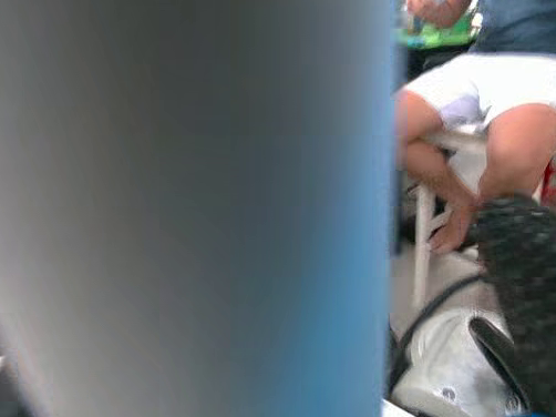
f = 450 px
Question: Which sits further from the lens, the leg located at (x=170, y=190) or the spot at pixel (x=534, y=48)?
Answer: spot at pixel (x=534, y=48)

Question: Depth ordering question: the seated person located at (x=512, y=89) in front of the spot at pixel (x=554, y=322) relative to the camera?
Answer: no

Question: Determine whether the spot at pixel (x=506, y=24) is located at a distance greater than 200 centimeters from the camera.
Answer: no

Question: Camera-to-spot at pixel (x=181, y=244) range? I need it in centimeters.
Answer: 5.0

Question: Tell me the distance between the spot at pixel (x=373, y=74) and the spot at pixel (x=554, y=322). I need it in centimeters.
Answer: 5.0

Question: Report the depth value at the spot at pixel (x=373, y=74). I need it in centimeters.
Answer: 5.4

